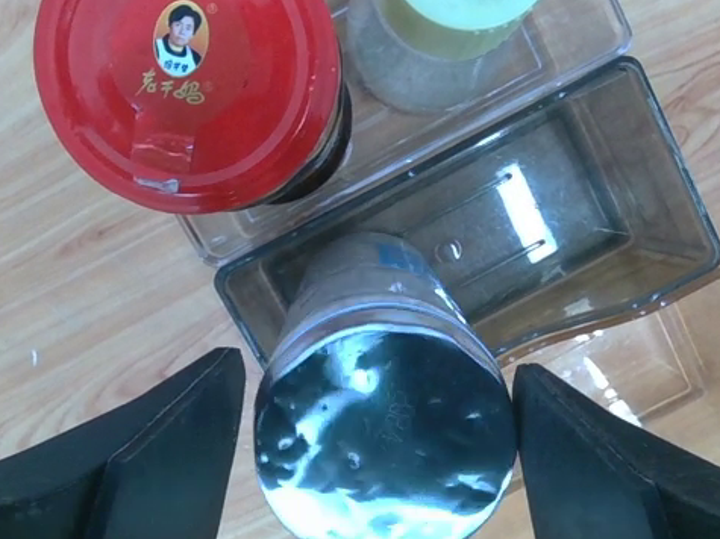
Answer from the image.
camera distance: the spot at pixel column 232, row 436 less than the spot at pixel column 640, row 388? yes
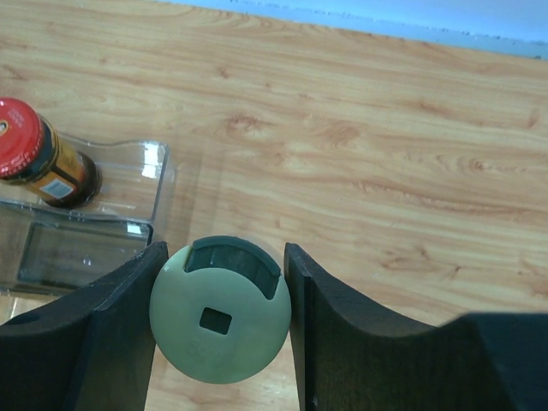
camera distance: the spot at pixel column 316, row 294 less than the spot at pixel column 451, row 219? yes
